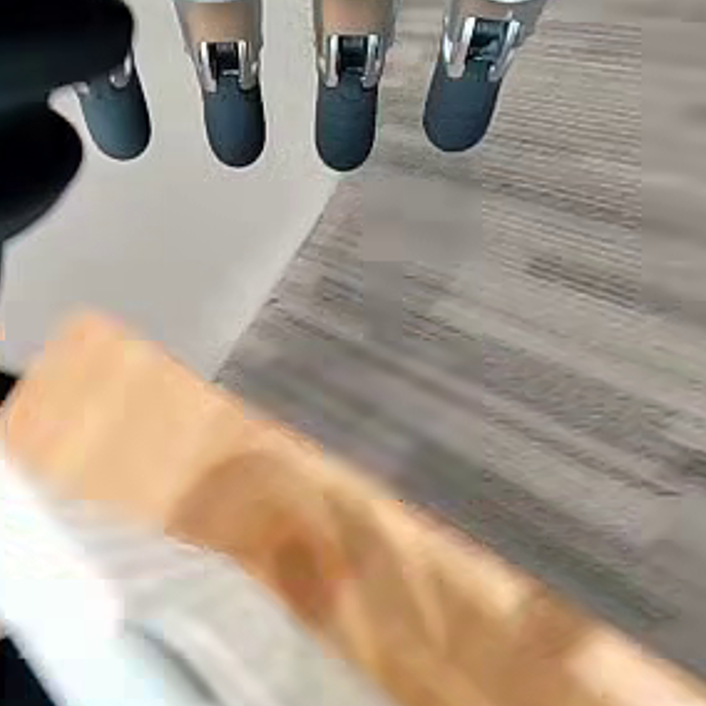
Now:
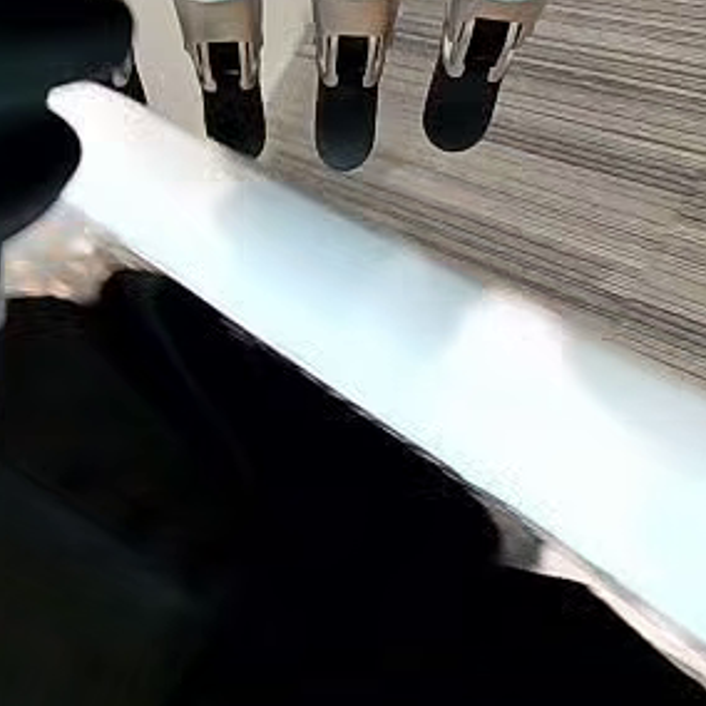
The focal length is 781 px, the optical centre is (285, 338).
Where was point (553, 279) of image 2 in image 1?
[618, 432]
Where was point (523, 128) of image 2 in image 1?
[577, 274]
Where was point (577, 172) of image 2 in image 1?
[637, 321]
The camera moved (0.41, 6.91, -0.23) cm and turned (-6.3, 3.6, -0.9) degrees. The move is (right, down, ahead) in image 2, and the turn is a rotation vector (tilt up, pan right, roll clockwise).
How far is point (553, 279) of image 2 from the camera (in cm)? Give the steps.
Match in image 1: (618, 432)
Lens distortion: small
With the camera's turn undone = (618, 432) rotated by (6.3, -3.6, 0.9) degrees = (558, 349)
Shift in y = 349 - 279 = 70 px
Pixels from centre = 349 - 338 = 11 px
Depth = (focal length * move down - pixels from centre * move ahead) / shift = (781 * 6.91 - 11 * (-0.23)) / 70 = (5396.71 - (-2.53)) / 70 = 5399.24 / 70 = 77.1 cm
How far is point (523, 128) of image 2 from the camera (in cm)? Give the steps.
Match in image 1: (577, 274)
Lens distortion: small
With the camera's turn undone = (577, 274) rotated by (6.3, -3.6, 0.9) degrees = (528, 193)
Shift in y = 193 - 128 = 65 px
Pixels from centre = 193 - 338 = -145 px
Depth = (focal length * move down - pixels from centre * move ahead) / shift = (781 * 6.91 - (-145) * (-0.23)) / 65 = (5396.71 - 33.35) / 65 = 5363.36 / 65 = 82.5 cm
